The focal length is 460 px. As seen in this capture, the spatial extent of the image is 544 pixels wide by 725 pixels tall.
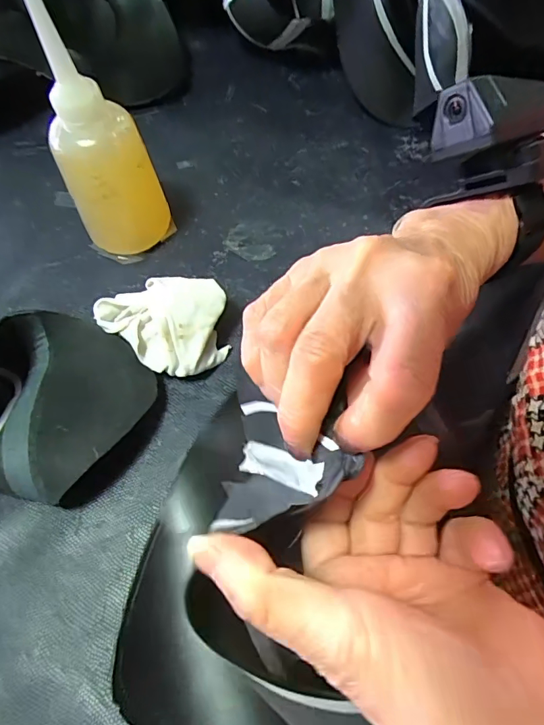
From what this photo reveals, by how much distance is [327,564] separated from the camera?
0.591ft

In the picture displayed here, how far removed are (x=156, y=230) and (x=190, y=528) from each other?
0.703 feet

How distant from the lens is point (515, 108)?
0.197m

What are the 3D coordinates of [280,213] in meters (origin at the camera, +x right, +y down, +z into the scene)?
(0.006, -0.120, 0.368)

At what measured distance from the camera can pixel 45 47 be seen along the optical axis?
0.805ft

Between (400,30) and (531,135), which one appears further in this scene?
(400,30)

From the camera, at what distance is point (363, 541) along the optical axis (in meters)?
0.184

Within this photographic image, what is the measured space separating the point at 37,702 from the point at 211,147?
1.308 ft

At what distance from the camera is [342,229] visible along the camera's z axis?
1.181ft

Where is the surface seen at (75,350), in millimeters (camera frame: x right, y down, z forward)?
(-128, -8, 298)

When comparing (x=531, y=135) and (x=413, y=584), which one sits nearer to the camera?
(x=413, y=584)

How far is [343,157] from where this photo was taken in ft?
1.270

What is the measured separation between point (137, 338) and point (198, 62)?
311mm

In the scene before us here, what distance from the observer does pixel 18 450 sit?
25.6 cm

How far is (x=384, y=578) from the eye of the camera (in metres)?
0.176

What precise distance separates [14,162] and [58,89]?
0.579 feet

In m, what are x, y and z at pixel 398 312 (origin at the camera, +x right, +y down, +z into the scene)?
(0.041, -0.017, 0.153)

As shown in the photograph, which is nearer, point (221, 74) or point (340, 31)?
point (340, 31)

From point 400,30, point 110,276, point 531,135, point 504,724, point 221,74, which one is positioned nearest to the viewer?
point 504,724

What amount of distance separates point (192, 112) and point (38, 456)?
1.075 feet

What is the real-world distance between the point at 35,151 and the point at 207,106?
0.520ft

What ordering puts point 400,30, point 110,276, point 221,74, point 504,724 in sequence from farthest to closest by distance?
point 221,74, point 400,30, point 110,276, point 504,724

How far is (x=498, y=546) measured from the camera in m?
0.156
